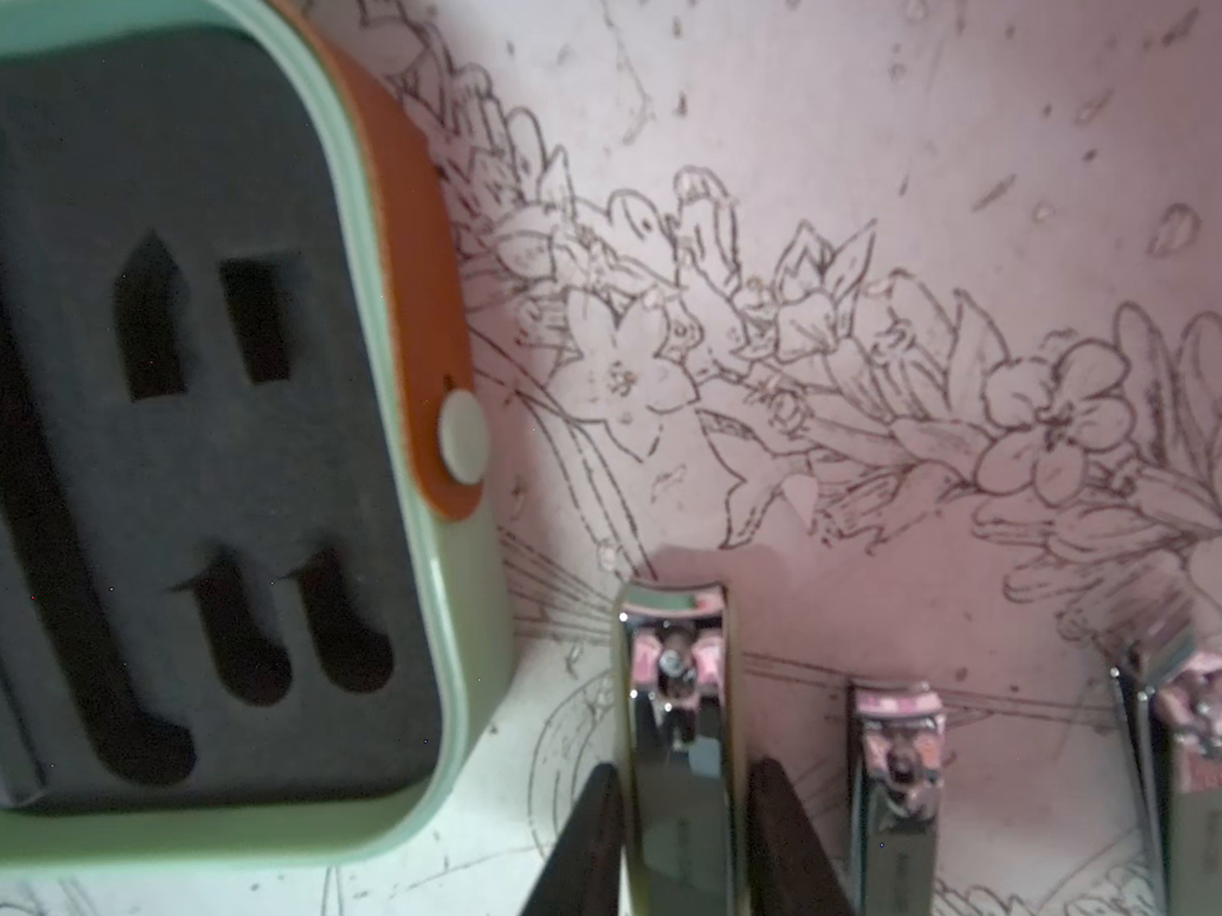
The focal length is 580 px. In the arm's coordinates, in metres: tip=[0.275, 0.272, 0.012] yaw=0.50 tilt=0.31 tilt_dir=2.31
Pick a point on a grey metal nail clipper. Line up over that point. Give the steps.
Grey metal nail clipper: pixel (1180, 698)
Going straight down, the gripper lands at: (689, 797)
Error right in the image ≈ 0.066 m
Error up in the image ≈ 0.025 m
Image right, in the arm's axes = (cos(yaw), sin(yaw)) = (cos(0.50), sin(0.50)) = (0.878, 0.479)
Image up, in the arm's axes = (-sin(yaw), cos(yaw)) = (-0.479, 0.878)
Move = error right * image right + error up * image up = 0.066 * (0.878, 0.479) + 0.025 * (-0.479, 0.878) = (0.046, 0.054) m
Goal = tip + move = (0.275, 0.272) + (0.046, 0.054) = (0.321, 0.326) m
Length of the move = sqrt(0.046^2 + 0.054^2) = 0.071 m
Lined up to begin with (within 0.02 m)? 0.071 >= 0.02, so no
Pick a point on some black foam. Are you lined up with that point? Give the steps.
Black foam: pixel (119, 373)
Going straight down, the gripper lands at: (689, 797)
Error right in the image ≈ -0.074 m
Error up in the image ≈ 0.063 m
Image right, in the arm's axes = (cos(yaw), sin(yaw)) = (cos(0.50), sin(0.50)) = (0.878, 0.479)
Image up, in the arm's axes = (-sin(yaw), cos(yaw)) = (-0.479, 0.878)
Move = error right * image right + error up * image up = -0.074 * (0.878, 0.479) + 0.063 * (-0.479, 0.878) = (-0.095, 0.020) m
Goal = tip + move = (0.275, 0.272) + (-0.095, 0.020) = (0.180, 0.292) m
Length of the move = sqrt((-0.095)^2 + 0.020^2) = 0.097 m
Lined up (within 0.02 m)? 0.097 >= 0.02, so no
